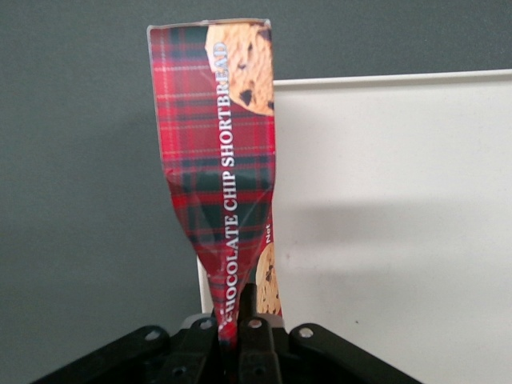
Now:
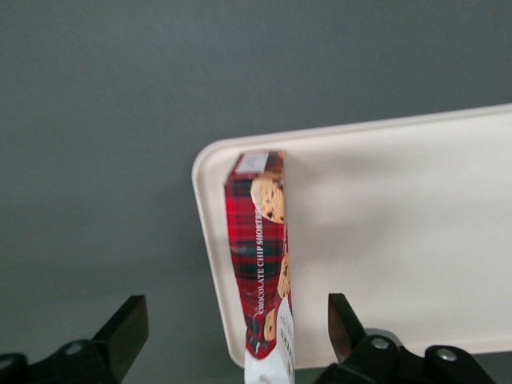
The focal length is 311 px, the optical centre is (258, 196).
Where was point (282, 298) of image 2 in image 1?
moved
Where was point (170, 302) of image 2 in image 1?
[148, 304]
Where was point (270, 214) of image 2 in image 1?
moved
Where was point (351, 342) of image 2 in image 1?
on the gripper
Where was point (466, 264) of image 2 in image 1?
out of view
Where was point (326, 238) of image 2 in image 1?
[349, 234]
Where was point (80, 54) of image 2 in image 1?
out of view
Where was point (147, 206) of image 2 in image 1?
[135, 174]
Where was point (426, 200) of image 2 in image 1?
[473, 195]
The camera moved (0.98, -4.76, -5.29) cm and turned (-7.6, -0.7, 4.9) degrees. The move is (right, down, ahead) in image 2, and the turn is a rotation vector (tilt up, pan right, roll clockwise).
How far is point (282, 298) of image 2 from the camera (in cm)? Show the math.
Same point in image 1: it moved, so can't triangulate
Estimated depth ≈ 21.0 cm
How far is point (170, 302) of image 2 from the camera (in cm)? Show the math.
Same point in image 1: (148, 304)
Lens distortion: small
Corrected for the turn = (148, 304) rotated by (7.6, 0.7, -4.9) degrees = (164, 268)
Disparity in y = 268 - 302 = -34 px
Pixels from centre = 268 - 196 = 72 px
Depth = (focal length · move down - pixels from centre · move ahead) / disparity = (311 · (-4.76) - 72 · (-5.29)) / (-34) = (-1480.36 - (-380.88)) / (-34) = -1099.48 / (-34) = 32.3 cm
